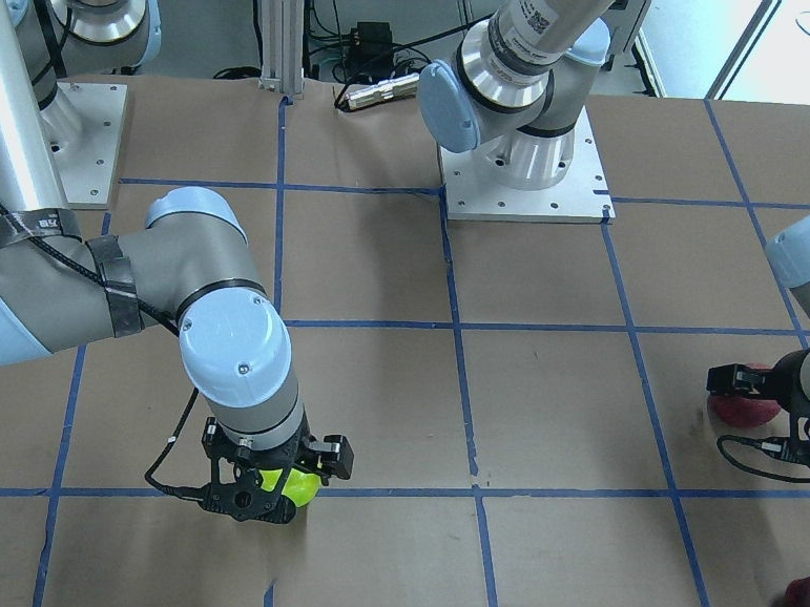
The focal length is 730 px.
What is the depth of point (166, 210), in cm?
58.7
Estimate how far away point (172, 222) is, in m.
0.581
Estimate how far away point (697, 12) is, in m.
2.659
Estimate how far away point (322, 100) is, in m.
1.190
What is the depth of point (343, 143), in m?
1.144
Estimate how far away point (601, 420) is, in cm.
92.2
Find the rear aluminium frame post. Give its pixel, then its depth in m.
(282, 71), 1.160 m
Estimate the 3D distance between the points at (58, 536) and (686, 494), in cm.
73.0
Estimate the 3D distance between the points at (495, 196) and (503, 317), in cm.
21.1
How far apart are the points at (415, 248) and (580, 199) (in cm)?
26.9
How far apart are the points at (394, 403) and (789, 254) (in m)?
0.444
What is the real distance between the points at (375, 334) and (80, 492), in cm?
41.6
